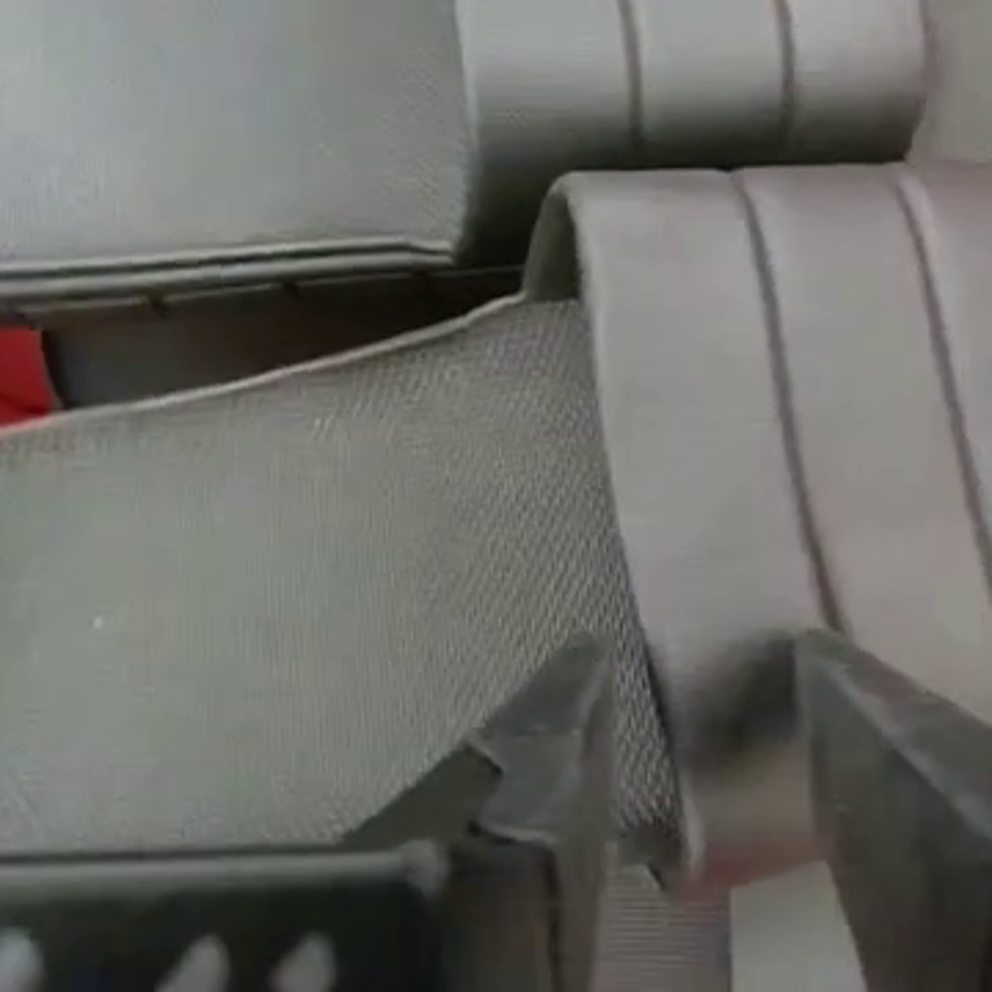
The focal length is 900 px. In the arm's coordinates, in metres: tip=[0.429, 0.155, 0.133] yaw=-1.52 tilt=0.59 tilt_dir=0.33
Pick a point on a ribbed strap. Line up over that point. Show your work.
Ribbed strap: at (866, 472)
Spot straight below the gripper: (707, 662)
Error right in the picture ≈ 0.020 m
Error up in the picture ≈ 0.024 m
Picture right, in the arm's axes = (cos(yaw), sin(yaw)) = (cos(-1.52), sin(-1.52)) = (0.051, -0.999)
Picture up, in the arm's axes = (-sin(yaw), cos(yaw)) = (0.999, 0.051)
Move = error right × picture right + error up × picture up = 0.020 × (0.051, -0.999) + 0.024 × (0.999, 0.051) = (0.025, -0.019) m
Target = tip + move = (0.429, 0.155) + (0.025, -0.019) = (0.454, 0.136) m
Length of the move = √(0.025² + (-0.019)²) = 0.031 m
Already lined up (within 0.02 m)? 0.031 ≥ 0.02, so no
